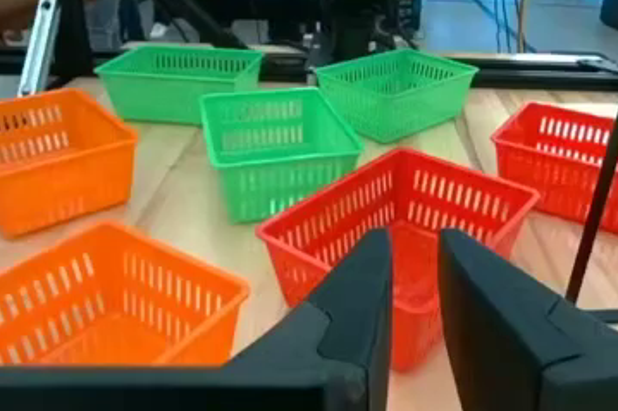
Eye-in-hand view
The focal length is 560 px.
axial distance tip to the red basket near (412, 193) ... 28.8 cm
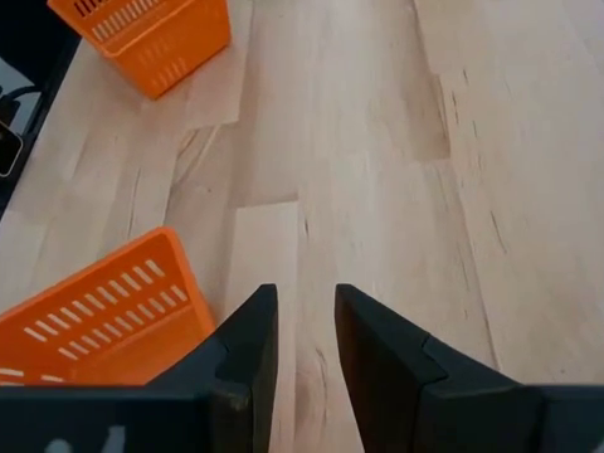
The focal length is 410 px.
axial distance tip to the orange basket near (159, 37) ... 24.3 cm
